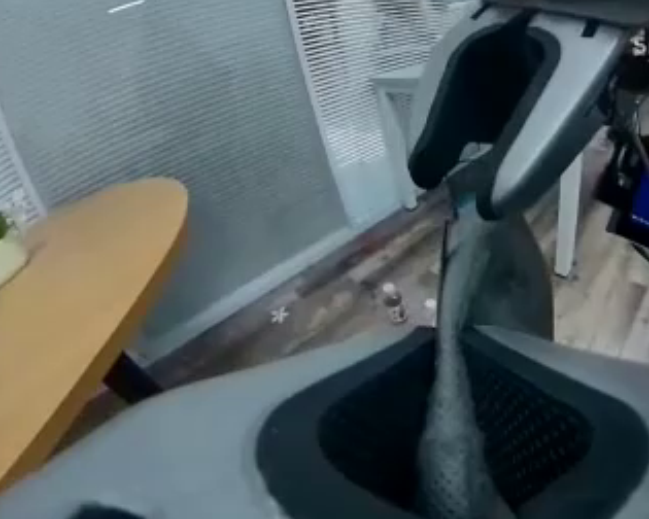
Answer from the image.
Input: When you look at this picture and think about how far things are from the camera, which would you say is nearer, the surface at <600, 239> or the surface at <209, 318>?
A. the surface at <600, 239>
B. the surface at <209, 318>
Output: A
Input: Find the distance between the surface at <277, 114> and the camera.
A. 0.66 m
B. 1.20 m
Output: B
Input: Can you tell how far the surface at <417, 246> is from the camera?
A. 0.84 m
B. 1.44 m
Output: B
